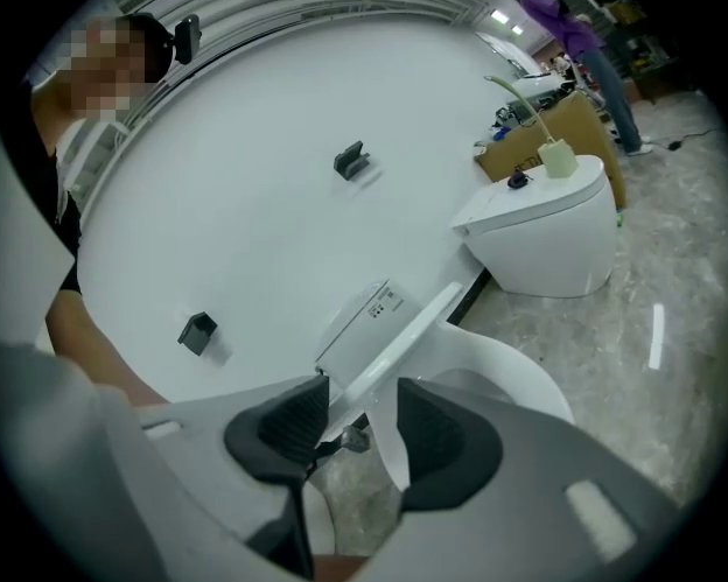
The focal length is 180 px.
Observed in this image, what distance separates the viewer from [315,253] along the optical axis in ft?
2.635

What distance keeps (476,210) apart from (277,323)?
3.581 ft

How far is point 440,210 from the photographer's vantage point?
928 millimetres

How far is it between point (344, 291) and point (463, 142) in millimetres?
1348

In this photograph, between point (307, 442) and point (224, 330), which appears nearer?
point (307, 442)

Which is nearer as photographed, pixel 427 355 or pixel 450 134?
pixel 427 355

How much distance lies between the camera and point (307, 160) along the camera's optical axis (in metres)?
0.752

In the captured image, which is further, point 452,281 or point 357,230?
point 452,281

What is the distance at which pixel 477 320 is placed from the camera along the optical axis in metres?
0.906

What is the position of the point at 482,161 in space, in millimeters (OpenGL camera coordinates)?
(833, 908, -928)

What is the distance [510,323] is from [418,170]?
966 millimetres

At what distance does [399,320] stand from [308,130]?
3.523ft

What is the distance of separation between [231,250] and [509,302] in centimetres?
144.8

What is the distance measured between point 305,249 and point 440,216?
0.771 meters

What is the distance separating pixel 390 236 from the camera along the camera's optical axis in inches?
34.42

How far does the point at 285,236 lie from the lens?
0.766 metres

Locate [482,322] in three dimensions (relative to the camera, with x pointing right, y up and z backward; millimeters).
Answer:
(659, -177, -867)

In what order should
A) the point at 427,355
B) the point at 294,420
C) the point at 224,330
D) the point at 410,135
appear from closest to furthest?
the point at 294,420 → the point at 427,355 → the point at 224,330 → the point at 410,135

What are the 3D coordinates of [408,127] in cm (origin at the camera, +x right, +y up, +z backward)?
(28.4, 102.8, -85.0)

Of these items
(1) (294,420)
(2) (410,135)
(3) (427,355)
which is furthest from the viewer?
(2) (410,135)

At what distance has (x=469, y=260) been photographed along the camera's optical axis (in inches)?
39.23

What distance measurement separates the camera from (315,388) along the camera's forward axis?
3.66 inches

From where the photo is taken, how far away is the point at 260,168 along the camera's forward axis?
0.705 meters
